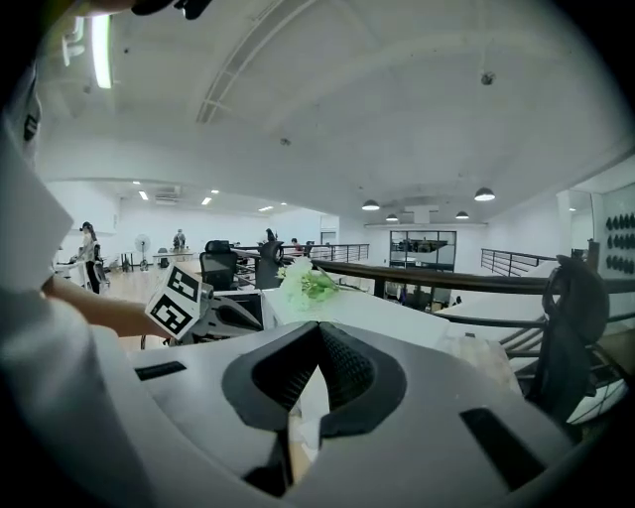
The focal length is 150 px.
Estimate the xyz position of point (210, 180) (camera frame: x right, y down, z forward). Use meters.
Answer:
(-2.142, -1.396, 2.446)

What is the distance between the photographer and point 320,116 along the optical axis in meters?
2.333

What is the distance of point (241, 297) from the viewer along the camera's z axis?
0.420 metres

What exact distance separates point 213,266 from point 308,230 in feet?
16.014

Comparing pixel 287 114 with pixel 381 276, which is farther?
pixel 287 114

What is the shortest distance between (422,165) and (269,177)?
13.333 ft

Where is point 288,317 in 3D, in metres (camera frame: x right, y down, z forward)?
(-0.066, 0.145, 0.305)

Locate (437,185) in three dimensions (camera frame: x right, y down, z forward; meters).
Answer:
(3.906, -2.153, 3.962)

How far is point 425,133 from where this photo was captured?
2.224 m

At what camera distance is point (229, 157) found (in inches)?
101.69

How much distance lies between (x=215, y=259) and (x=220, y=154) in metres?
2.286

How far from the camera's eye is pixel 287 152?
3.429 metres

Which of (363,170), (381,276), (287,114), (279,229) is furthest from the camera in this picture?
(279,229)

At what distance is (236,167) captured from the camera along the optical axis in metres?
2.752

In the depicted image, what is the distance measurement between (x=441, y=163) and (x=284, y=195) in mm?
4274

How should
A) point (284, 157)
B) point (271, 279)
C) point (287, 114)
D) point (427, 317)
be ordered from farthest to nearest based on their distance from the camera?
point (284, 157) > point (287, 114) > point (271, 279) > point (427, 317)

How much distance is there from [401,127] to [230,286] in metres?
4.053

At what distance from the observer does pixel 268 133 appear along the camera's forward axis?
9.057ft

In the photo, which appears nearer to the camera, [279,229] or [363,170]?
[363,170]

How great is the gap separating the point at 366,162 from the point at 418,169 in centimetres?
153.1

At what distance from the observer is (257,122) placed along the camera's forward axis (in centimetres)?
240.4

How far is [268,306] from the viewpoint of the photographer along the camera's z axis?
37.7cm
